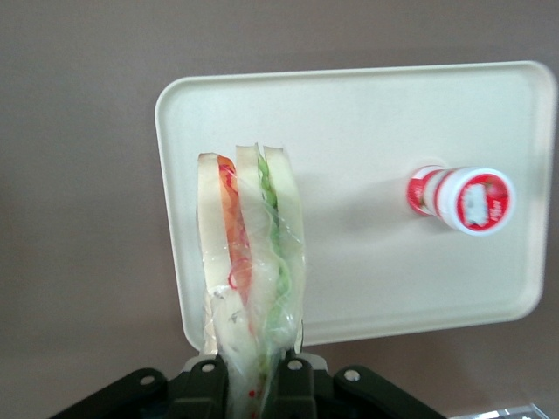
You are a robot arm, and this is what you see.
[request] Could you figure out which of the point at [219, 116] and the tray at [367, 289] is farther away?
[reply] The tray at [367, 289] is deeper.
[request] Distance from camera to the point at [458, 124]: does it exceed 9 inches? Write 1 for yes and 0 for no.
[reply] 1
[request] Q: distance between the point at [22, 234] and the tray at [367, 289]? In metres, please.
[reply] That's roughly 0.336 metres.
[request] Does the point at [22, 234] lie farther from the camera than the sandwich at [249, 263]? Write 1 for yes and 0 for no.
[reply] 1
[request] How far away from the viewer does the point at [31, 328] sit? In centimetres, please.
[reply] The depth is 32.7 centimetres.
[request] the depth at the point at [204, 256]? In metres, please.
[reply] Close to 0.142 metres.
